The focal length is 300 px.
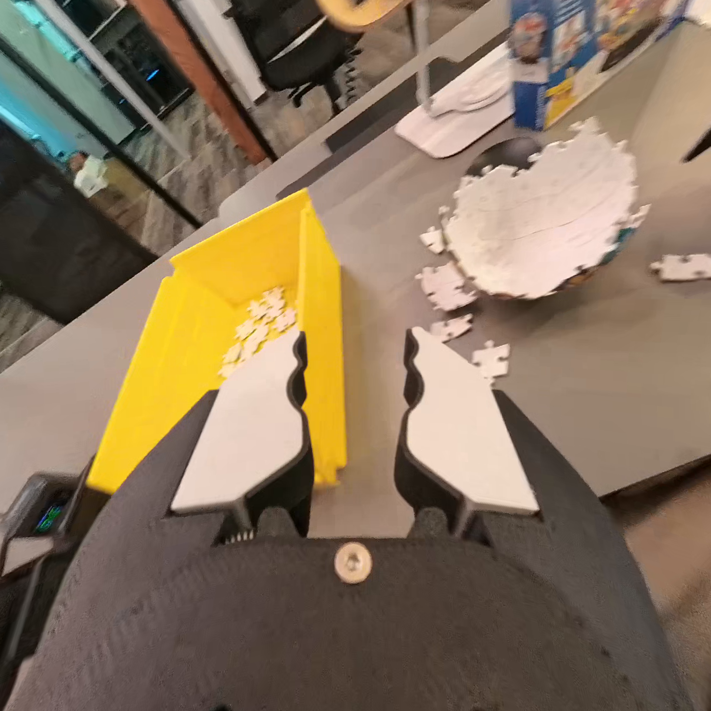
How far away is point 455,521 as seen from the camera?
64 millimetres

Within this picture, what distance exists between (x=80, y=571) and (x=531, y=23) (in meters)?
0.48

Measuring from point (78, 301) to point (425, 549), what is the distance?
1.34 meters

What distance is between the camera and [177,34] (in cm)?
185.9

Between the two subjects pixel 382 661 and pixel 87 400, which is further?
pixel 87 400

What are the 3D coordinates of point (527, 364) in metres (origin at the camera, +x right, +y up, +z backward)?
(0.141, -0.007, -0.244)

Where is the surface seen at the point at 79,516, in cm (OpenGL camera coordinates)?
(-27.5, -16.0, -29.6)

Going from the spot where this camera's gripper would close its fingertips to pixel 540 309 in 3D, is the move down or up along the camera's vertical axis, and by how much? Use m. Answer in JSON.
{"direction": "up", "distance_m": 0.030}

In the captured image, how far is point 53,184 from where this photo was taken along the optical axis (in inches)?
31.29

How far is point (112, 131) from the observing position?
4.59 metres

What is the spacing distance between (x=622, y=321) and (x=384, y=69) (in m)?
3.02

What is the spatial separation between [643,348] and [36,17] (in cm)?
676.5

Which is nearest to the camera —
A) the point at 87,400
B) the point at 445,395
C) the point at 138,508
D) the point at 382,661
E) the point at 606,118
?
the point at 382,661

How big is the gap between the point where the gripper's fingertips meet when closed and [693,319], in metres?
0.25

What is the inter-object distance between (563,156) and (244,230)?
1.061 ft

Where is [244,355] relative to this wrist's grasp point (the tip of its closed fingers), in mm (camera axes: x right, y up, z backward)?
(-148, -10, -253)

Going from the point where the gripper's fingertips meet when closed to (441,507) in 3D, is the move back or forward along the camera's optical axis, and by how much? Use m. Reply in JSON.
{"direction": "back", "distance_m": 0.078}

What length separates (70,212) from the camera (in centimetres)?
83.6

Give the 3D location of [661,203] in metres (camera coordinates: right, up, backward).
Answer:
(0.262, 0.130, -0.255)

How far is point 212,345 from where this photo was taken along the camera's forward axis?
39.6 centimetres

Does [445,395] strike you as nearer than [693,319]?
Yes

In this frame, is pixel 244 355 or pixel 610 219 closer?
pixel 610 219

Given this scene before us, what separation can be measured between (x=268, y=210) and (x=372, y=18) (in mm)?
222

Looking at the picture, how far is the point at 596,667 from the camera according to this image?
0.04m

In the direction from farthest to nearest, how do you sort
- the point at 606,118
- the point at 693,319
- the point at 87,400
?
the point at 87,400 > the point at 606,118 > the point at 693,319

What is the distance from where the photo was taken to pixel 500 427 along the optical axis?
78 millimetres

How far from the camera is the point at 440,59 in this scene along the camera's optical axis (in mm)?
537
